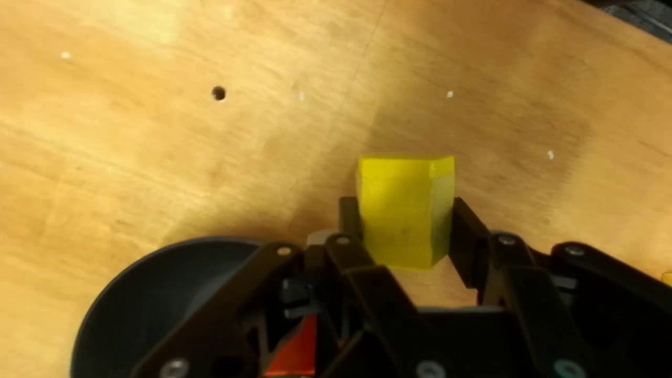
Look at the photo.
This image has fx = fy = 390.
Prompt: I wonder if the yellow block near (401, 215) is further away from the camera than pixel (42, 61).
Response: No.

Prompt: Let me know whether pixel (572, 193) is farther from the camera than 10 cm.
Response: Yes.

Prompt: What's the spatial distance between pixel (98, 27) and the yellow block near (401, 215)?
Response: 24.0 cm.

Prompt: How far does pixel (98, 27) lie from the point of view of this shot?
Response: 25.3 cm.

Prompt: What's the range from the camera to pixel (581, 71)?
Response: 26.1 cm.

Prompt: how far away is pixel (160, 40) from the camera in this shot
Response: 25.4 cm.

